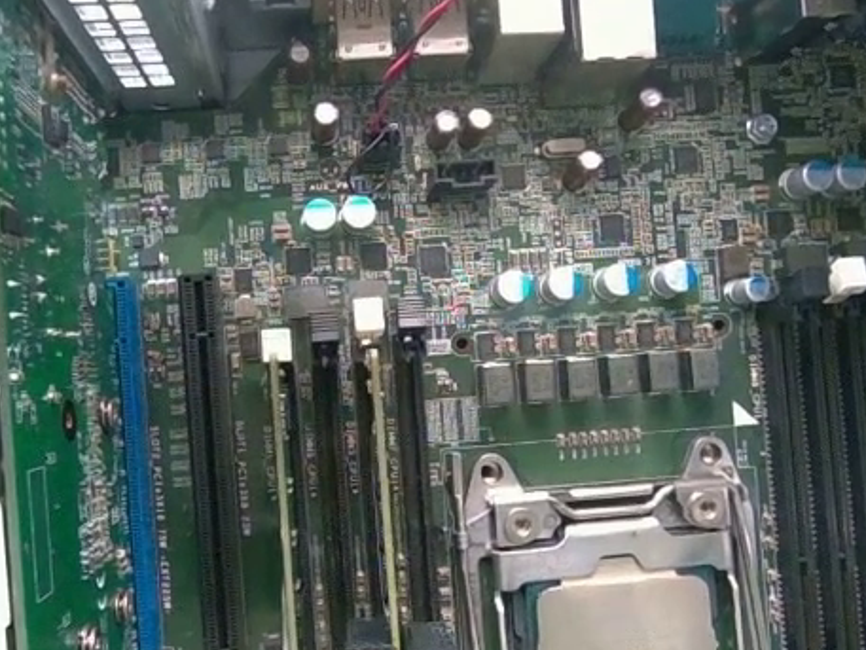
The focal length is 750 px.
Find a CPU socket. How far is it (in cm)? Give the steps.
Location: (628, 630)
Opposite edges: (463, 623), (765, 600)
Span in pixels = √((765 - 463)² + (623 - 600)²) = 303 px
True span ≈ 7.7 cm
Distance from the camera = focal length · true span / span in pixels = 750 · 7.7 / 303 = 19.1 cm
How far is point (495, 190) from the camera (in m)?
0.189
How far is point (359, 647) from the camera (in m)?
0.142
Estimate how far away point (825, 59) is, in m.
0.194
